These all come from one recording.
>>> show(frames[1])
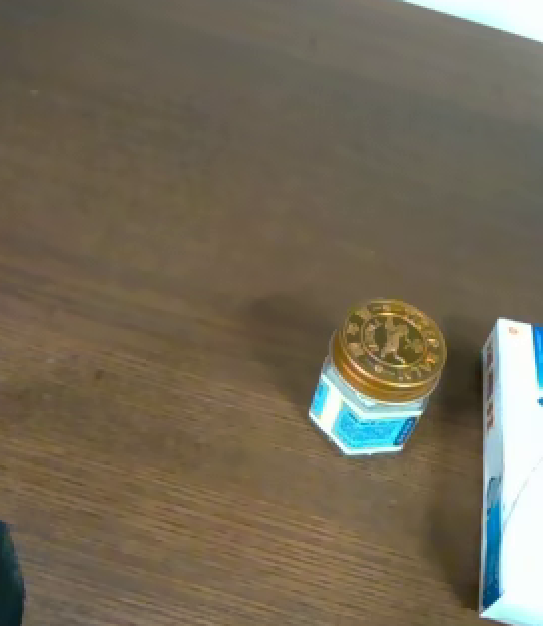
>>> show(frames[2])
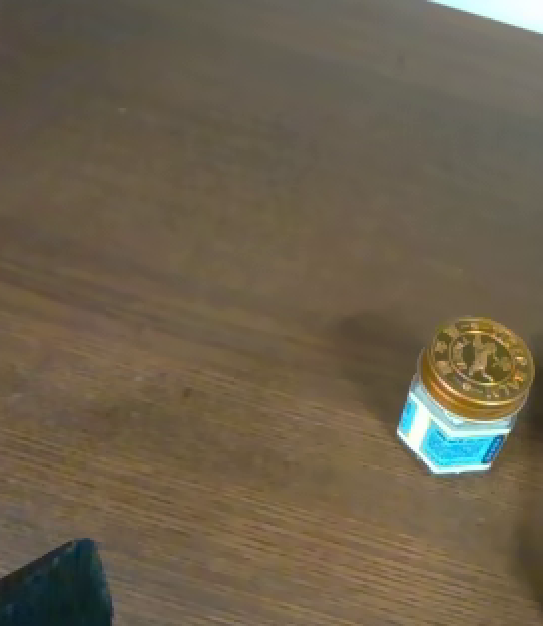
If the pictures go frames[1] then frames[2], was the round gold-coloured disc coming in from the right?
no
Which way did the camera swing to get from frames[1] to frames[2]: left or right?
left
